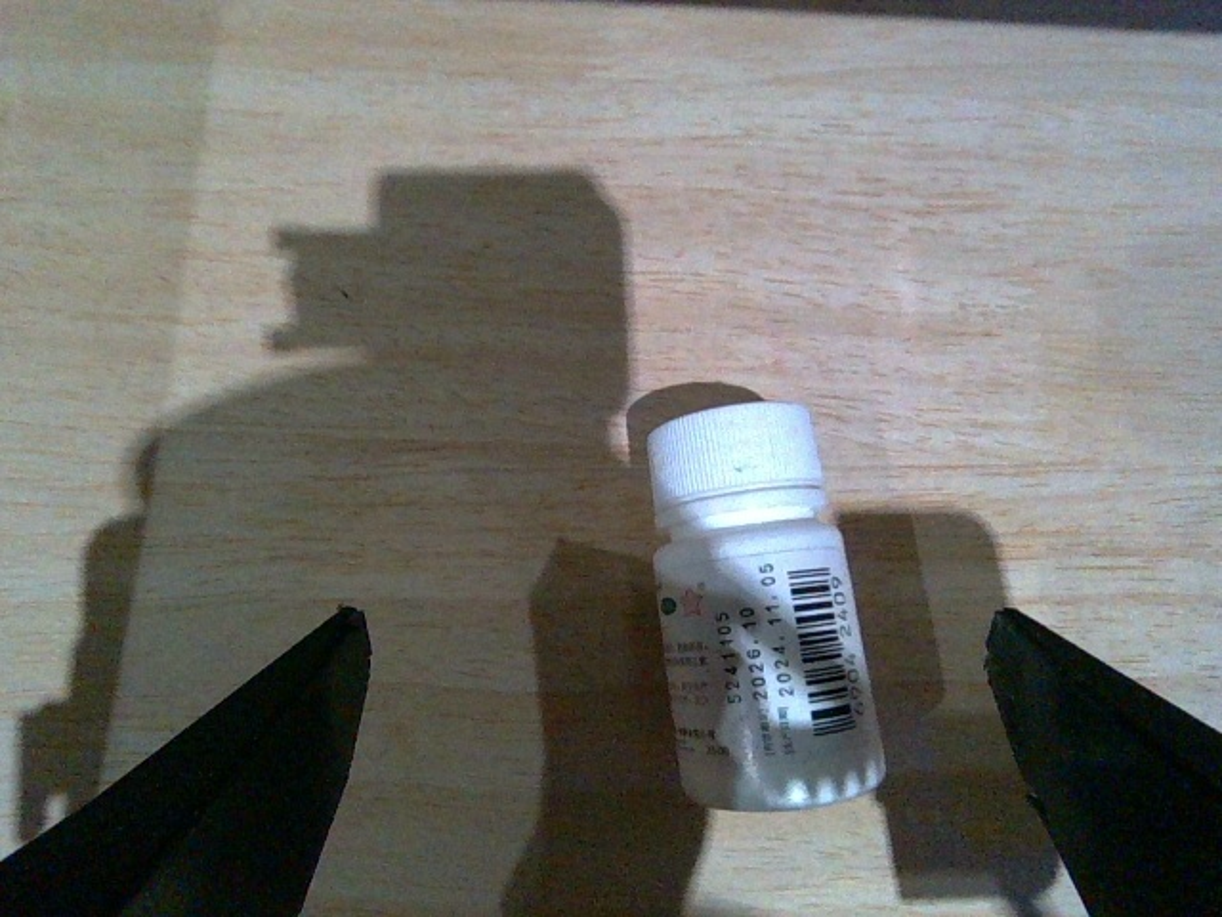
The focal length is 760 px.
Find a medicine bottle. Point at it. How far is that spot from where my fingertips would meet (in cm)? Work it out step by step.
Where the fingertips would meet: pixel (671, 638), depth ≈ 10.0 cm
Medicine bottle: pixel (764, 652), depth ≈ 10.4 cm
Forward = object depth - fingertip depth = 10.4 - 10.0 = 0.4 cm
Right of the fingertips ≈ 1.3 cm
Down from the fingertips ≈ 0.3 cm
Distance = √(forward² + right² + down²) = √(0.4² + 1.3² + 0.3²) = 1.4 cm
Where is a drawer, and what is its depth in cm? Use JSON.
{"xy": [380, 289], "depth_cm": 14.3}
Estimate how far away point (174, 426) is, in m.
0.137
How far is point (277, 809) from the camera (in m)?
0.078
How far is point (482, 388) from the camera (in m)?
0.138
